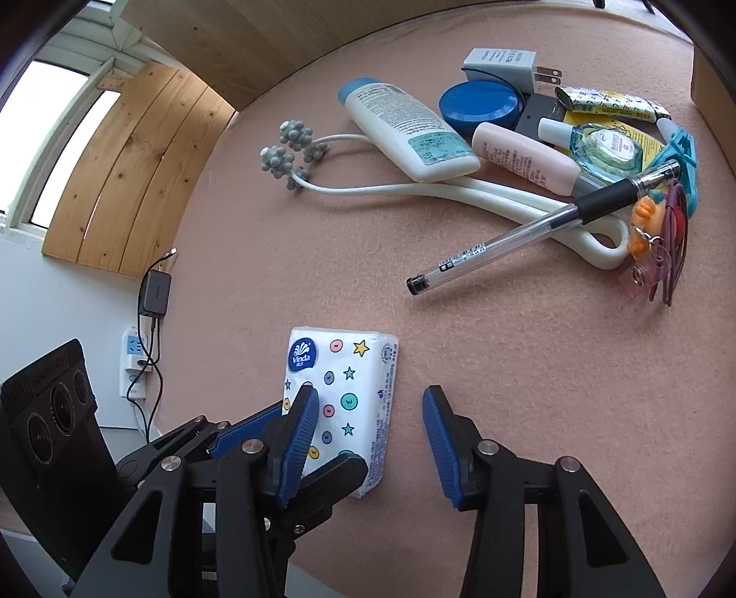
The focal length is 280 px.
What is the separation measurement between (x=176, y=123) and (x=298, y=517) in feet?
2.057

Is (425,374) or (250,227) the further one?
(250,227)

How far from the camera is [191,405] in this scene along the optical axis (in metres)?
0.255

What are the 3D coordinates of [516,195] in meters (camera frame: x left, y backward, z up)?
(-0.066, -0.106, 0.055)

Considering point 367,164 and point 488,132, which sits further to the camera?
point 367,164

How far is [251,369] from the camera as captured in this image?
200 millimetres

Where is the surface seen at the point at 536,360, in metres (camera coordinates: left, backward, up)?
(-0.069, -0.103, -0.017)

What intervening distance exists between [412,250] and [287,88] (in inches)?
14.84

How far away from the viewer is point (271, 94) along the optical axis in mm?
340

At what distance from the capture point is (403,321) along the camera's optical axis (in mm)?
140

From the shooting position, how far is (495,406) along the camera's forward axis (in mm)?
108

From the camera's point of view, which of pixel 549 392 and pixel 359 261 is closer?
pixel 549 392

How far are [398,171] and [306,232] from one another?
0.254 ft

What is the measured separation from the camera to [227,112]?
41.8 cm

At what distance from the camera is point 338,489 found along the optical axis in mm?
96

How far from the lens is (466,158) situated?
11.1 centimetres

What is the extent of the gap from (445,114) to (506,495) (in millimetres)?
182
